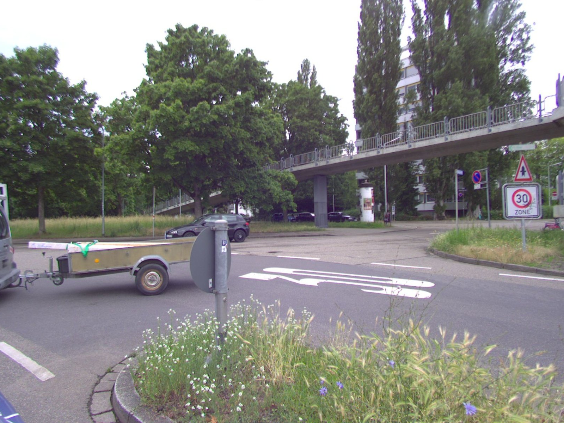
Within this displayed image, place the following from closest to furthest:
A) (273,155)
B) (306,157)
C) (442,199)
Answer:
(306,157)
(273,155)
(442,199)

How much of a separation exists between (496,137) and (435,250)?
35.1 feet

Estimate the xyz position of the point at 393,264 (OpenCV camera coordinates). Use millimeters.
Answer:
(3007, 1395, 9734)

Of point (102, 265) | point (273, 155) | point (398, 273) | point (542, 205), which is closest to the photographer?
point (102, 265)

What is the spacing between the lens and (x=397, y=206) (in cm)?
5367

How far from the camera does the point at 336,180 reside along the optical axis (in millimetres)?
39967

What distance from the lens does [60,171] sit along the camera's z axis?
2163 centimetres

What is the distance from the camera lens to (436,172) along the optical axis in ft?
132

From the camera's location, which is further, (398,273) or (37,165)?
(37,165)

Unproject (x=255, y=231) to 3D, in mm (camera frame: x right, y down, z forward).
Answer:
(-1358, 965, 17614)

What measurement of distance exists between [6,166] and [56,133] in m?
6.52

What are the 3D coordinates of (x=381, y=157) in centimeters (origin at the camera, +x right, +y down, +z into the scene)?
(687, -363, 2493)

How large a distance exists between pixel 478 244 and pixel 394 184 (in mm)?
36858

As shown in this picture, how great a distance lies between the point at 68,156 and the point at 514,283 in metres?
23.7

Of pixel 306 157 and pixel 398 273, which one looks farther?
pixel 306 157

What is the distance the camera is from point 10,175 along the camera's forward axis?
19.7 m

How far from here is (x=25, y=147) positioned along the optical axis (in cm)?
2205

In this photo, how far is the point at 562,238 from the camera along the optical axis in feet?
43.9

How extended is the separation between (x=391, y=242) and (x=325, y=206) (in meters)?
13.4

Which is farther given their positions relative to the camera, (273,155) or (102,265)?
(273,155)

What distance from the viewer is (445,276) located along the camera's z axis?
7933 mm

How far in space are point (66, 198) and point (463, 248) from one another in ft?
76.3

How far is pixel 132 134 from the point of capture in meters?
18.4
